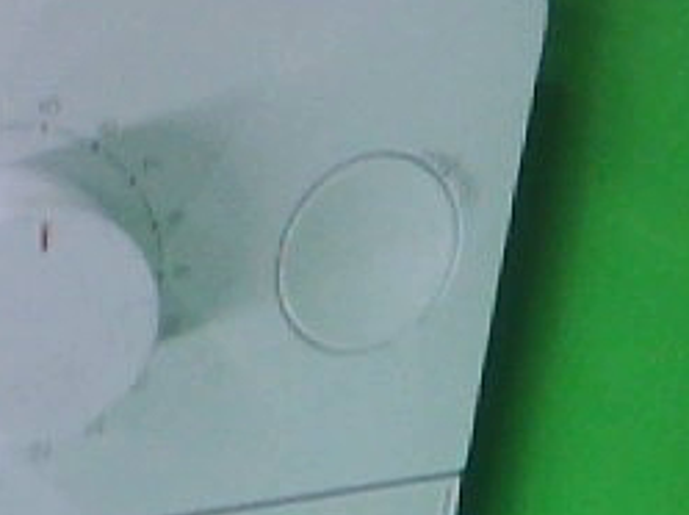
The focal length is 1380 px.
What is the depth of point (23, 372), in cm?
20.3
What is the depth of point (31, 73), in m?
0.200
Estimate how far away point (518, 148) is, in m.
0.239
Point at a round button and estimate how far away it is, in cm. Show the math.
Pixel: (374, 239)
Edges: (294, 324), (440, 177)
Apparent span = sqrt((440 - 294)**2 + (324 - 177)**2) = 207 px
Actual span ~ 3.5 cm
Distance = focal length * actual span / apparent span = 1380 * 3.5 / 207 = 23.3 cm
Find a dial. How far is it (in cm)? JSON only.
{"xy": [29, 303], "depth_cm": 19.9}
